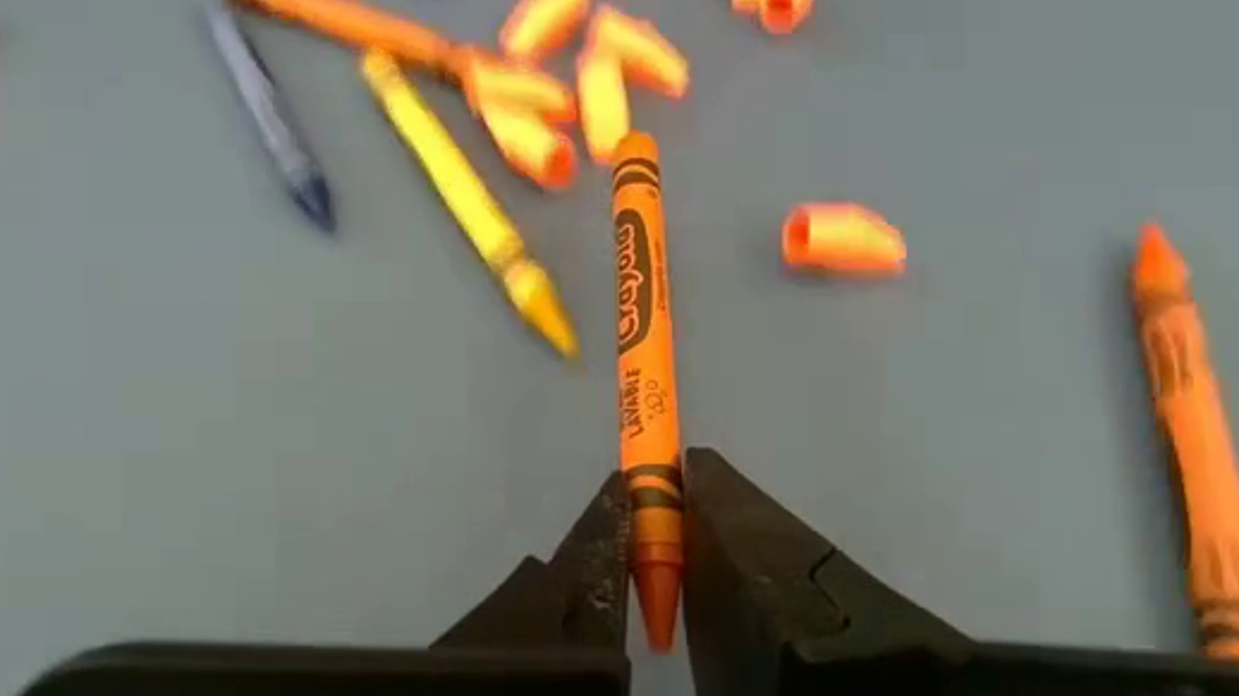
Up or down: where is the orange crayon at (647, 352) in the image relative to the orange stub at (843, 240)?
down
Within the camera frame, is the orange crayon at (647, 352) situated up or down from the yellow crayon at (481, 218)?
down
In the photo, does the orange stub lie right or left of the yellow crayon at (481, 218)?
right
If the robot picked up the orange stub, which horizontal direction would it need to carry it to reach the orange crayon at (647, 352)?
left
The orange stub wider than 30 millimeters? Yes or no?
no
